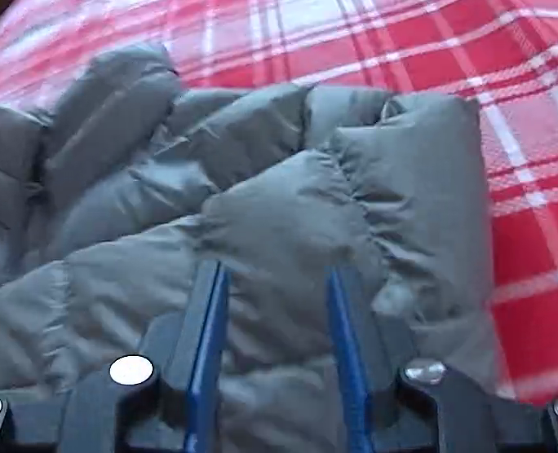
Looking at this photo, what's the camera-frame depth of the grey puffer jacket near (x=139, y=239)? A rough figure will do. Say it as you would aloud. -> Twenty-one centimetres
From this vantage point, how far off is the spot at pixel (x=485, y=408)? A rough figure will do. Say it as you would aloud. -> Seven centimetres
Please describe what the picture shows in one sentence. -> The picture shows a grey quilted puffer garment lying on a red and white plaid cloth, with the two blue-edged fingers of a gripper in the foreground.
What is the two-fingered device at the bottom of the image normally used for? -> It is normally used for grasping and moving objects.
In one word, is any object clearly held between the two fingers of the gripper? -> No
